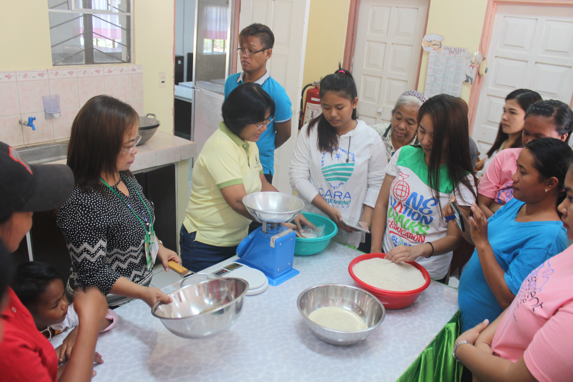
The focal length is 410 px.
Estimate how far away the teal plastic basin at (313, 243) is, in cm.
182.7
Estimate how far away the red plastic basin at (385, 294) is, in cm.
148.0
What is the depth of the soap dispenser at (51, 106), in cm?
285.4
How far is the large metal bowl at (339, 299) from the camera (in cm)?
147.7
